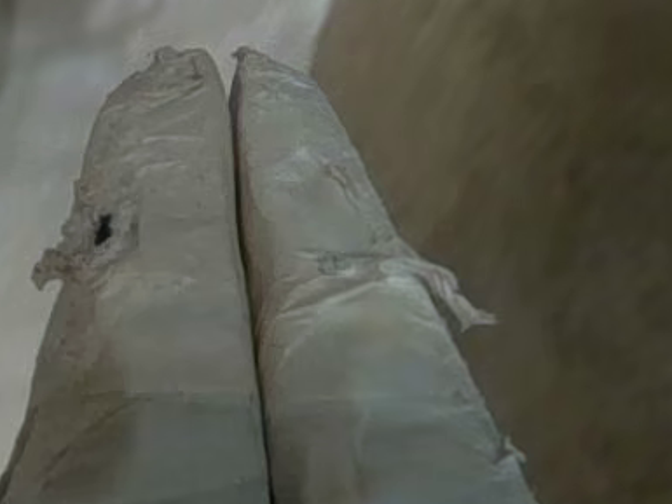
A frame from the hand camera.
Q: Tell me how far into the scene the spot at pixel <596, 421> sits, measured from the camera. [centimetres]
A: It's 51.0 cm away.
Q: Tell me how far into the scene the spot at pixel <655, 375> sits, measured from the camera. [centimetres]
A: It's 47.9 cm away.
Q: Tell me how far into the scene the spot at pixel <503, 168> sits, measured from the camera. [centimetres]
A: It's 57.7 cm away.
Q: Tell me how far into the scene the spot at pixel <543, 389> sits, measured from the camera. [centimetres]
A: It's 54.2 cm away.
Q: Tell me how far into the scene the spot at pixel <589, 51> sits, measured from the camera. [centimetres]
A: It's 52.4 cm away.
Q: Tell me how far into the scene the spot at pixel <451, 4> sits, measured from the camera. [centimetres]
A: It's 62.2 cm away.
